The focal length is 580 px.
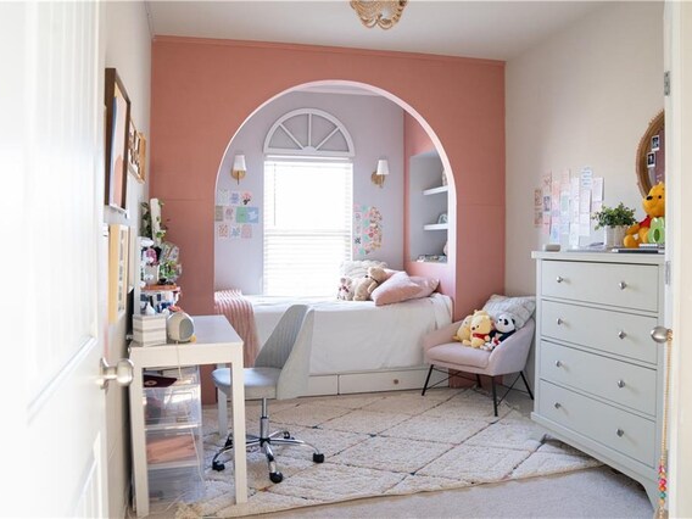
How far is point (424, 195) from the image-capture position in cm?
592

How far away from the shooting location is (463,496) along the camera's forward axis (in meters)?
2.71

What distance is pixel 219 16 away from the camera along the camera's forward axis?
3.81 meters

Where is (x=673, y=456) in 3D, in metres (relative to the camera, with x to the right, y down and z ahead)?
(0.82, 0.49, 1.46)

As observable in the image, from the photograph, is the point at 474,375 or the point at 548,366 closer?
the point at 548,366

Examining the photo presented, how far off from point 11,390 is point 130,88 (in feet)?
8.57

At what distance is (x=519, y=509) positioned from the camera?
8.42 ft

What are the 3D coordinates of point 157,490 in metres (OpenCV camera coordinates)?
(-0.88, 1.08, 2.68)

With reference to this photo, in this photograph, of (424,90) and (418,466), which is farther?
(424,90)

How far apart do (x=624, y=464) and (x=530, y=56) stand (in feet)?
10.2

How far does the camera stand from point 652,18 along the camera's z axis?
3.37 metres

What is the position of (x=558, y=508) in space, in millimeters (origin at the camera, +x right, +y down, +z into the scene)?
(942, 1105, 2581)

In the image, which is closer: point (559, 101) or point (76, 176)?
point (76, 176)

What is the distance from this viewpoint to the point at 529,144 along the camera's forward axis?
178 inches

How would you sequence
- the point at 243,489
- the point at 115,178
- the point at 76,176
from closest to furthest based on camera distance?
the point at 76,176 < the point at 115,178 < the point at 243,489

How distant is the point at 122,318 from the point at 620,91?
316 centimetres

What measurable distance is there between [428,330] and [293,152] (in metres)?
2.35

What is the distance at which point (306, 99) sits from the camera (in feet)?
19.0

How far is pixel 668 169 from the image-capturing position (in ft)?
5.12

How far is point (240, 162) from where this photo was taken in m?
5.48

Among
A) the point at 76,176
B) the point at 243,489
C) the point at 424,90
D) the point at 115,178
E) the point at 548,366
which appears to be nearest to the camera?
the point at 76,176

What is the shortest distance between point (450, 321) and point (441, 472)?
183 cm

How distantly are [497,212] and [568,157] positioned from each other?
859 millimetres
